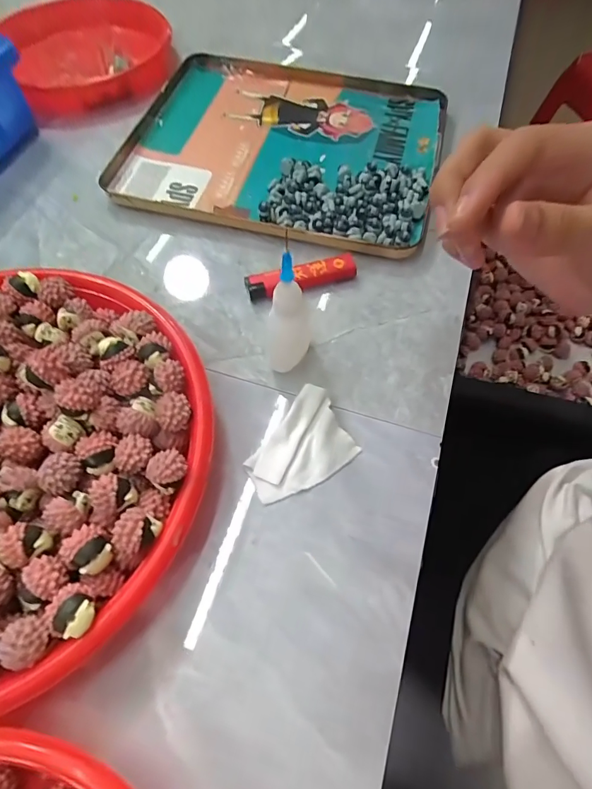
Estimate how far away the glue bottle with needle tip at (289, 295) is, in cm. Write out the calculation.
Opposite edges: (285, 231), (285, 372)
Real size ≈ 7.9 cm
Size in pixels = 372 - 231 = 141 px
Focal length ≈ 410 px
Distance = focal length · real size / size in pixels = 410 · 7.9 / 141 = 23.0 cm
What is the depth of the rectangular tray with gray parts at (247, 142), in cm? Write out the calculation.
Opposite edges: (108, 162), (427, 223)
Real size ≈ 27.4 cm
Size in pixels = √((427 - 108)² + (223 - 162)²) = 325 px
Distance = focal length · real size / size in pixels = 410 · 27.4 / 325 = 34.6 cm
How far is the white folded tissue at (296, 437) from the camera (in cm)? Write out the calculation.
Opposite edges: (256, 495), (352, 437)
Real size ≈ 6.4 cm
Size in pixels = √((352 - 256)² + (495 - 437)²) = 112 px
Distance = focal length · real size / size in pixels = 410 · 6.4 / 112 = 23.4 cm
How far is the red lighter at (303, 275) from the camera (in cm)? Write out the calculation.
Opposite edges: (246, 290), (355, 264)
Real size ≈ 7.9 cm
Size in pixels = √((355 - 246)² + (290 - 264)²) = 112 px
Distance = focal length · real size / size in pixels = 410 · 7.9 / 112 = 28.9 cm
